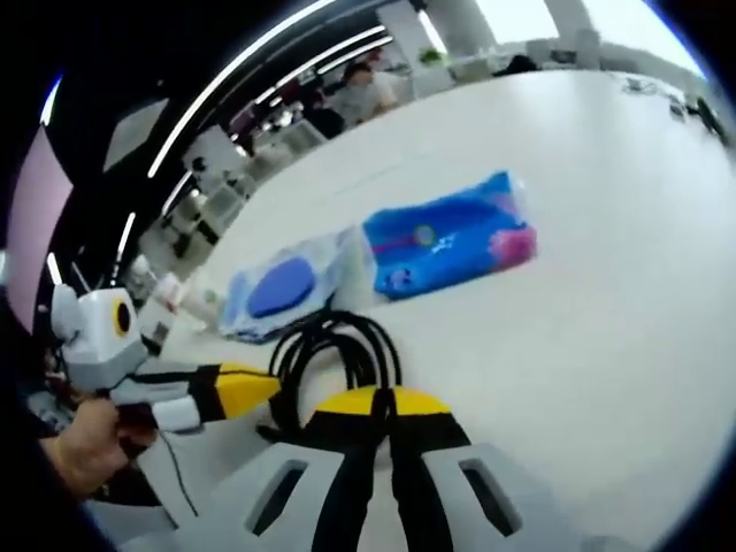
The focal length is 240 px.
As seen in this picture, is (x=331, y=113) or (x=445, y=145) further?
(x=331, y=113)

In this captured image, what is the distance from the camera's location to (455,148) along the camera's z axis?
31.2 centimetres

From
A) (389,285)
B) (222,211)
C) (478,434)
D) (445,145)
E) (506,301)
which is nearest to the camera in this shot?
(478,434)

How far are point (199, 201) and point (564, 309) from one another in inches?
216.65

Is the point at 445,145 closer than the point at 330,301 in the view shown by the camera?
No

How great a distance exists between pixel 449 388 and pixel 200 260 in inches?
195.76

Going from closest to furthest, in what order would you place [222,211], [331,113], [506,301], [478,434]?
1. [478,434]
2. [506,301]
3. [331,113]
4. [222,211]

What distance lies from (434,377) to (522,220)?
128 millimetres

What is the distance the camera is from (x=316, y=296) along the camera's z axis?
22.3 centimetres

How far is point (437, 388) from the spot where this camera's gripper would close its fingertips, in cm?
2.5

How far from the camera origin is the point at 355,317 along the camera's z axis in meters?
0.165

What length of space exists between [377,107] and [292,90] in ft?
4.569

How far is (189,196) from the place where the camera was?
3.606 metres

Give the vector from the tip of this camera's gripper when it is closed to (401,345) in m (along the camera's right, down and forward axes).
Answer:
(0.004, -0.011, 0.035)

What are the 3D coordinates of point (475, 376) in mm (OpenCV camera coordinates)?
(55, 55, 126)

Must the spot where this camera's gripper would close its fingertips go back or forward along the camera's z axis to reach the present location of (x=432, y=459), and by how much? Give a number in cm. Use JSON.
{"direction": "back", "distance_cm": 7.4}

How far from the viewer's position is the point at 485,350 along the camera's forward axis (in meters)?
0.133

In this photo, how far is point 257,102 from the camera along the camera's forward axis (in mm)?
2361

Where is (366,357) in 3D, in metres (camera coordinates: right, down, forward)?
(-0.008, 0.047, 0.146)

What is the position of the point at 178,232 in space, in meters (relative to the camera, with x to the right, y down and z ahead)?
(-3.989, -0.952, 3.546)

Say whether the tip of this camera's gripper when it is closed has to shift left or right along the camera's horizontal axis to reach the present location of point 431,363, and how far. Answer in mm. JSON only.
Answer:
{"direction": "right", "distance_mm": 21}

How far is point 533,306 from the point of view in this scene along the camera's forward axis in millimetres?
133

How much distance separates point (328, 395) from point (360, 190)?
299 mm

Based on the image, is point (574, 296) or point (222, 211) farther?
point (222, 211)

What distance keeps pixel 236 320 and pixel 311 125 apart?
6.980 ft

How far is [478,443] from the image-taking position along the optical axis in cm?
10.0

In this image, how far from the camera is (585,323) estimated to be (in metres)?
0.106
